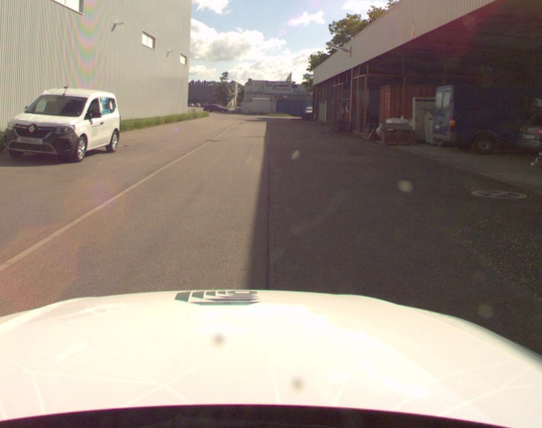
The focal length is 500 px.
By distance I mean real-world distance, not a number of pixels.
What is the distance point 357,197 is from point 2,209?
219 inches

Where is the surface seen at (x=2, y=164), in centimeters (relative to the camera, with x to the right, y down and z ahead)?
(-595, -101, 1057)

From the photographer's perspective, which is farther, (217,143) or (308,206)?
(217,143)

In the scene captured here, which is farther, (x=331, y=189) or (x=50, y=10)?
(x=50, y=10)

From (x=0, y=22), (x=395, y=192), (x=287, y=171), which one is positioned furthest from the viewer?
(x=0, y=22)

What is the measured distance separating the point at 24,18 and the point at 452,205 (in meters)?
16.3

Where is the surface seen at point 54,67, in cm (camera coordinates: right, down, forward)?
(-940, -613, 2019)

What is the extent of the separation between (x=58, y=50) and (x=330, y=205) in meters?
17.4

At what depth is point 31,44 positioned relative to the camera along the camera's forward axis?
17.9m

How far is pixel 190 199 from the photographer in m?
8.27

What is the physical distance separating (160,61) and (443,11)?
30.5 metres

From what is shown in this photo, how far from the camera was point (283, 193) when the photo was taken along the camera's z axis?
9054 millimetres

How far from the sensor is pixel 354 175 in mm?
11511

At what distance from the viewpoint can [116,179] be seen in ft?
32.4

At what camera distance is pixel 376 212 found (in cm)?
767

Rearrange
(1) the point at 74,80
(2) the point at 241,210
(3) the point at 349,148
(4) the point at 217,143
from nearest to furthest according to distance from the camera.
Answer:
(2) the point at 241,210, (3) the point at 349,148, (4) the point at 217,143, (1) the point at 74,80

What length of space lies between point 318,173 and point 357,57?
60.8 feet

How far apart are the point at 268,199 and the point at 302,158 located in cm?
682

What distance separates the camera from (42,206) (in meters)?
7.22

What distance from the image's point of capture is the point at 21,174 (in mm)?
9596

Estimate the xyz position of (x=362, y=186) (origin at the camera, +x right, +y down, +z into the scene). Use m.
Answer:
(1.69, -0.56, 10.01)

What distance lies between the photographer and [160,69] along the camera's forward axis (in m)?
40.8
